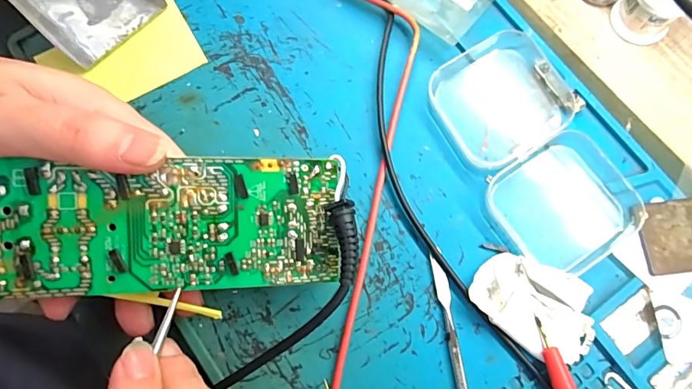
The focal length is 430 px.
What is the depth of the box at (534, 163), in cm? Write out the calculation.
Edge pixels: (470, 48), (598, 263)
Real size: about 13.5 cm
Size in the image = sqrt((598 - 470)^2 + (263 - 48)^2) = 250 px
Distance from the camera = focal length * real size / size in the image = 430 * 13.5 / 250 = 23.2 cm
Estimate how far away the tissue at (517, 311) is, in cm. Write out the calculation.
Edge pixels: (468, 287), (595, 335)
Real size: about 6.7 cm
Size in the image = sqrt((595 - 468)^2 + (335 - 287)^2) = 136 px
Distance from the camera = focal length * real size / size in the image = 430 * 6.7 / 136 = 21.2 cm
